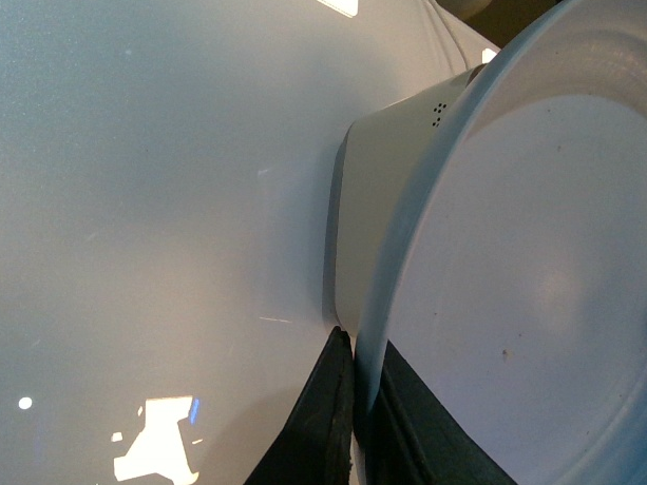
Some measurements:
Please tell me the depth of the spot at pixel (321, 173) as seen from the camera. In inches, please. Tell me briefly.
Approximately 18.1 inches.
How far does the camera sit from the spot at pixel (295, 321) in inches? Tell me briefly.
About 16.8 inches.
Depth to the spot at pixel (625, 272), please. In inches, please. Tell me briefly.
Approximately 6.4 inches.
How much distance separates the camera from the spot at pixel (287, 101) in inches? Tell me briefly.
Somewhere near 17.5 inches.
